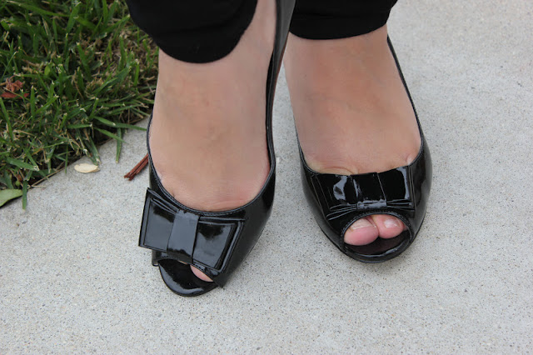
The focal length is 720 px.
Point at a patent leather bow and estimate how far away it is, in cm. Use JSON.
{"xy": [187, 234], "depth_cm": 50.5}
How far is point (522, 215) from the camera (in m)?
0.57
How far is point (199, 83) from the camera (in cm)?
45.8
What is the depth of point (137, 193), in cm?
60.5
